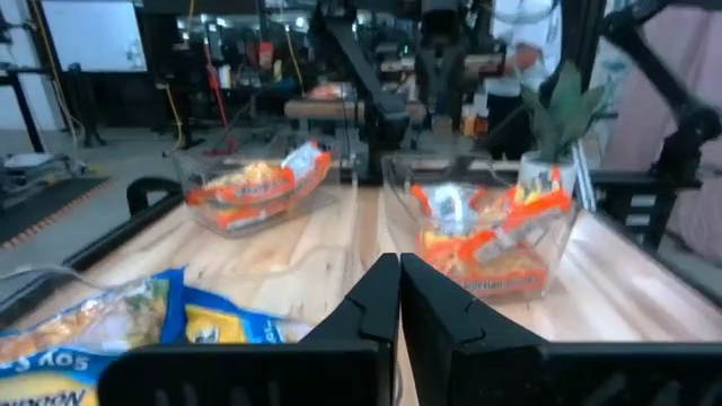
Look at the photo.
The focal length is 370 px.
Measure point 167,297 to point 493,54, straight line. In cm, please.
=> About 49.8 centimetres apart.
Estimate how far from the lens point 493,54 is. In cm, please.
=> Around 51.3 centimetres.
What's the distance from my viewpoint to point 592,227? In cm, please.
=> It's about 58.9 centimetres away.
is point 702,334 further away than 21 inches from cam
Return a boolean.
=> false
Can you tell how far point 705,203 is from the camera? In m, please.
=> 2.485 metres.
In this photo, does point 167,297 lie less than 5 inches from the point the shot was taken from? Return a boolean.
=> false
